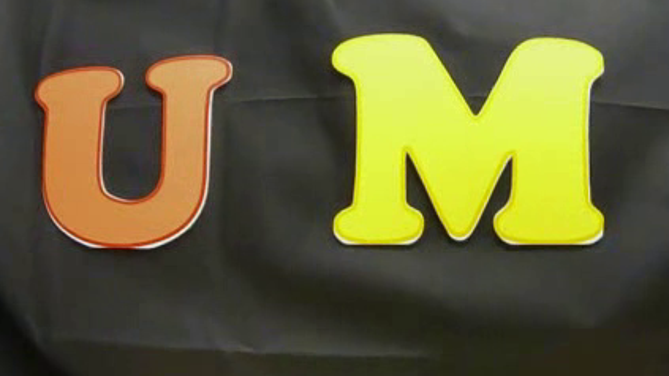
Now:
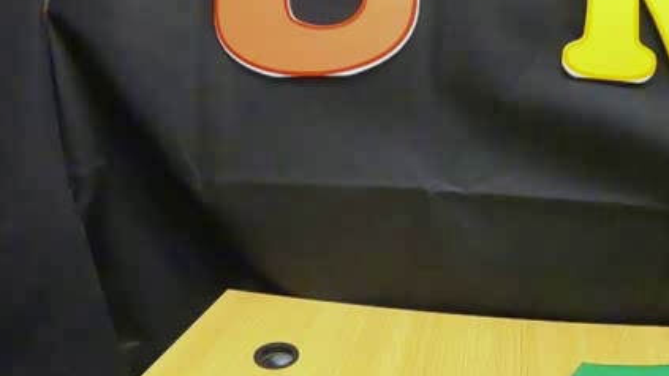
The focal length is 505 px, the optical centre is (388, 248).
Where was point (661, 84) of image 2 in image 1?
[431, 243]
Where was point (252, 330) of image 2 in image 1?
out of view
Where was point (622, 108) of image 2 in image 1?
[393, 269]
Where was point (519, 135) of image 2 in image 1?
[296, 297]
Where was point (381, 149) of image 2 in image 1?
[180, 311]
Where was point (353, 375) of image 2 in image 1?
out of view
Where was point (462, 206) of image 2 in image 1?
[253, 361]
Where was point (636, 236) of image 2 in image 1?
out of view
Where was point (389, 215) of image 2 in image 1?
[193, 369]
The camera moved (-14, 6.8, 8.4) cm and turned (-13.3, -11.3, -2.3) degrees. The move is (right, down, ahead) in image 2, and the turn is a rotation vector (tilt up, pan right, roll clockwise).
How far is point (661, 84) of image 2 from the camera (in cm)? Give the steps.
Match in image 1: (431, 243)
Lens distortion: too large to triangulate
Depth: about 49.4 cm
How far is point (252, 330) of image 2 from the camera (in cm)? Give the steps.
Match in image 1: out of view, so can't triangulate
Depth: about 62.7 cm
